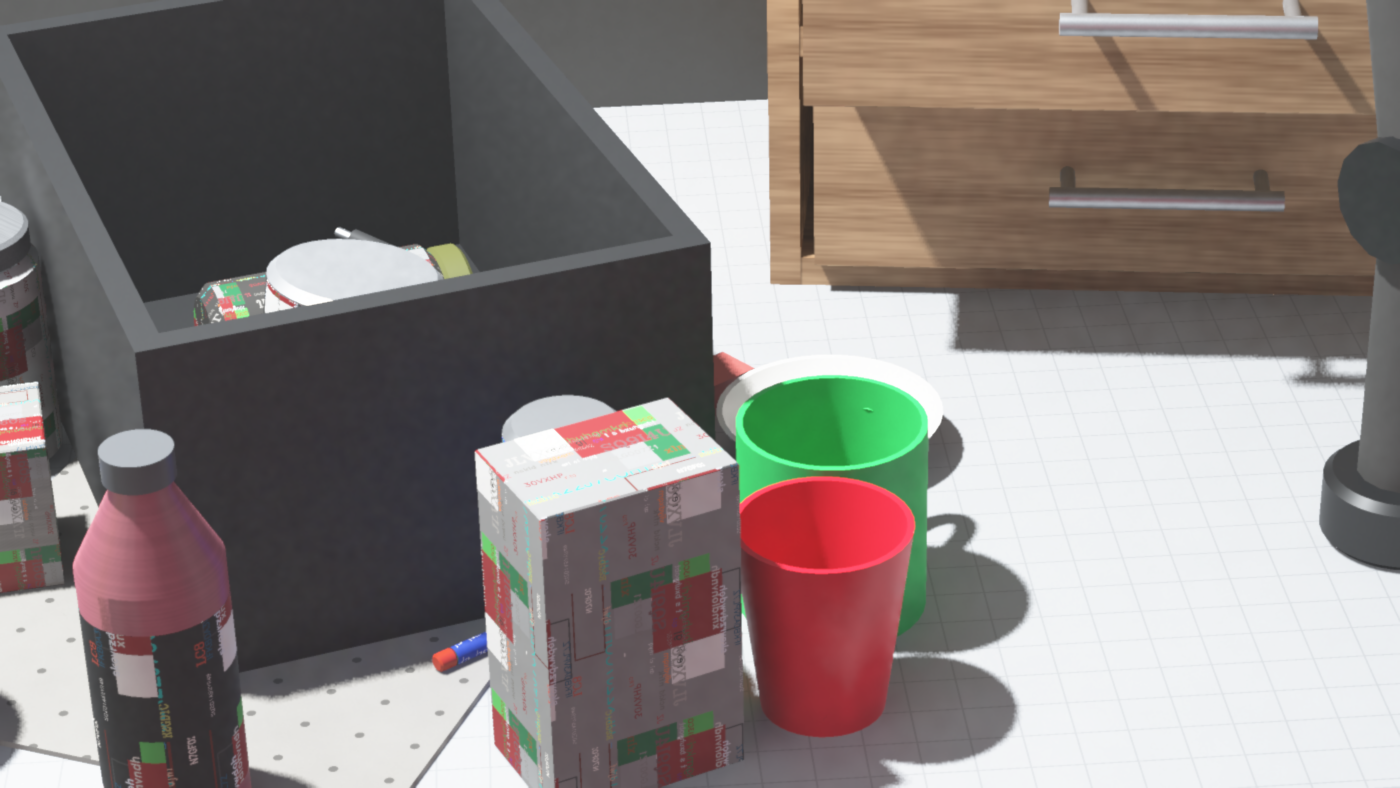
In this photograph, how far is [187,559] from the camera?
1.29 metres

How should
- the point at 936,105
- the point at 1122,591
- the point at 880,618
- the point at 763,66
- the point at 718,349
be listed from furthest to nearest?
1. the point at 763,66
2. the point at 718,349
3. the point at 936,105
4. the point at 1122,591
5. the point at 880,618

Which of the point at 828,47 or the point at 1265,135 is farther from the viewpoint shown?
the point at 1265,135

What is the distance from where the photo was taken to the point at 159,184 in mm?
1735

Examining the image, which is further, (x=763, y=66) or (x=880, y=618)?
(x=763, y=66)

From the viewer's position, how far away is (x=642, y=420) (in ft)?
4.43

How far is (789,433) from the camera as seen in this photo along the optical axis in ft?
4.92

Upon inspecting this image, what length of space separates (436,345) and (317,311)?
0.184 ft

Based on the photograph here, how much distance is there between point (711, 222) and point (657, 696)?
0.55 meters

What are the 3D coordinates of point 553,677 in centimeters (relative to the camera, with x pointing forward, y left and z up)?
(132.1, 6.0, -11.6)

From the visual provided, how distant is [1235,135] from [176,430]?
24.19 inches

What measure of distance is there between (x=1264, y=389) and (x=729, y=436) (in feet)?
0.94

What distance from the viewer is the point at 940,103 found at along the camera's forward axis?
160.5 cm

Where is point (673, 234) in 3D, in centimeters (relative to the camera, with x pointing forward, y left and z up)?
(144.8, 1.2, 7.1)

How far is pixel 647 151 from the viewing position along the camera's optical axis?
76.13 inches

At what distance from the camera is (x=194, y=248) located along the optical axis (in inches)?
69.27

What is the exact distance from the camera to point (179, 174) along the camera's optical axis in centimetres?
173.6
